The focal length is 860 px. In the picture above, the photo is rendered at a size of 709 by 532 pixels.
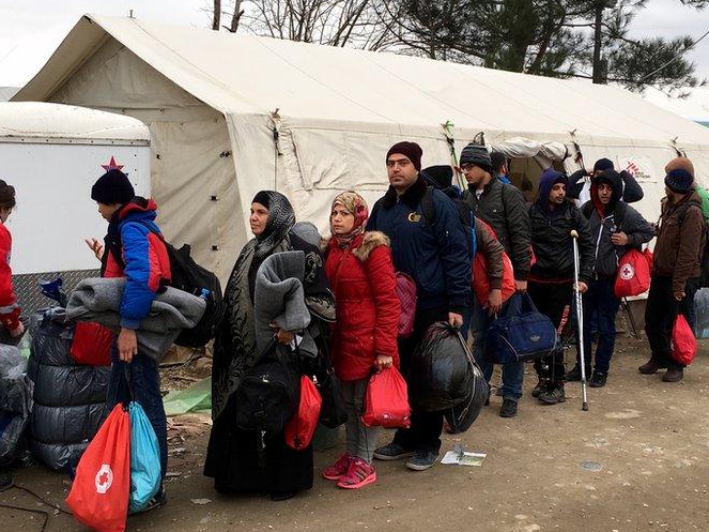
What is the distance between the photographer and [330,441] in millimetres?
5443

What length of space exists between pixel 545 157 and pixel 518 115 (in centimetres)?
89

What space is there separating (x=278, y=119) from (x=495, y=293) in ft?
8.56

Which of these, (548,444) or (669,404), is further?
(669,404)

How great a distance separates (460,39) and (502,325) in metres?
11.3

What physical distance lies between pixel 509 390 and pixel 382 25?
14.6 meters

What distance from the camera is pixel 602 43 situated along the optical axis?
15960 millimetres

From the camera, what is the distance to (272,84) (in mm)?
8010

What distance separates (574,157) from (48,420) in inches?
253

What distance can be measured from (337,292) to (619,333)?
18.4 feet

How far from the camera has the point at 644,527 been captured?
428 centimetres

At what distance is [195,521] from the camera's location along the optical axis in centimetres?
427

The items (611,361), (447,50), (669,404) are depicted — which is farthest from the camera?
(447,50)

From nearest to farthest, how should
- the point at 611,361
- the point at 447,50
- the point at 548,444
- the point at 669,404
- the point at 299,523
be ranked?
the point at 299,523 < the point at 548,444 < the point at 669,404 < the point at 611,361 < the point at 447,50

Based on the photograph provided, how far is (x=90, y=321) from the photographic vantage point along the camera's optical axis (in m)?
4.19

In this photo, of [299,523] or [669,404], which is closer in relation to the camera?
[299,523]

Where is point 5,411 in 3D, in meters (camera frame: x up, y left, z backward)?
(-0.80, 1.90, -4.85)

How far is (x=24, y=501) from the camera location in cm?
456

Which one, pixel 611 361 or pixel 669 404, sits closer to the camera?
pixel 669 404

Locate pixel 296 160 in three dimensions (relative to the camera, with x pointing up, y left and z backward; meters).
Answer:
(0.87, 0.47, -7.12)

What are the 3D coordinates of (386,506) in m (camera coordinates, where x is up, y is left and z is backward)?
(-1.26, -0.17, -4.48)

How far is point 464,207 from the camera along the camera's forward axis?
513 centimetres

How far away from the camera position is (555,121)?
9841 millimetres
